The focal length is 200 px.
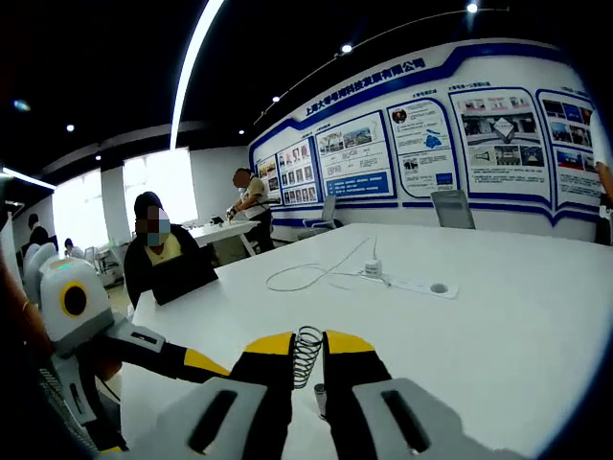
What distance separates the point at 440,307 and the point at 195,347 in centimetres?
45.1

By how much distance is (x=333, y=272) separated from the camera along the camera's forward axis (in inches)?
21.63

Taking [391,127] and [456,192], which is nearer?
[456,192]

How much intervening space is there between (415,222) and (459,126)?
3.948 ft

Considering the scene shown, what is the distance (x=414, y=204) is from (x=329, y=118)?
1.692 m

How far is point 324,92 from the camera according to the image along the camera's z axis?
2.425m

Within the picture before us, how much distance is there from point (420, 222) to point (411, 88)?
60.34 inches

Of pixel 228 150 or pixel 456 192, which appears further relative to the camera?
pixel 228 150

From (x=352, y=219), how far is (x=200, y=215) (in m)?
3.355

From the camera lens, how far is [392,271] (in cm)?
49.1

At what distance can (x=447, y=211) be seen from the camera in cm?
114.9

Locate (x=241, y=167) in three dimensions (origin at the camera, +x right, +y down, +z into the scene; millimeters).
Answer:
(-1695, -1729, 4597)

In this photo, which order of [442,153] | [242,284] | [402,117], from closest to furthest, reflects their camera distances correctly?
1. [242,284]
2. [442,153]
3. [402,117]

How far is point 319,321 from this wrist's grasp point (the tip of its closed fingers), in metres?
0.234

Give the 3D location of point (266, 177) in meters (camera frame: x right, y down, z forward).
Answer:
(-0.958, -1.305, 4.251)

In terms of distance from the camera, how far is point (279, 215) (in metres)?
4.291

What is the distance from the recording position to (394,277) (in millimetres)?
456

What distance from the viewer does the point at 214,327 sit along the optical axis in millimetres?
346

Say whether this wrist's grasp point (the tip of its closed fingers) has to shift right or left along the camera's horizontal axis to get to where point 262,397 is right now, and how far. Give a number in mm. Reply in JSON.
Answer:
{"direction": "left", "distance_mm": 19}

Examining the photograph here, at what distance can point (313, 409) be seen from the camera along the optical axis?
0.534 feet

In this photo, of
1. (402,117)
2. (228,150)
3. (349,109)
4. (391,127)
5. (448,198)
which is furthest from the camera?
(228,150)

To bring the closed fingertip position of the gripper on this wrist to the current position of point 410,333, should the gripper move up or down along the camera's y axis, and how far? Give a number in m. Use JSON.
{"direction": "down", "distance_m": 0.088}

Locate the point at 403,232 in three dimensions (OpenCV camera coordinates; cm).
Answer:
(43.1, -2.0, 85.8)

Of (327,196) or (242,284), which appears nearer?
(242,284)

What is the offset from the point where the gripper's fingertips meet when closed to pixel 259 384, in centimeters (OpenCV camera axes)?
(-2.2, -1.1, -7.1)

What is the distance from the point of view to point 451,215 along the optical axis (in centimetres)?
115.0

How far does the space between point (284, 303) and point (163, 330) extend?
295mm
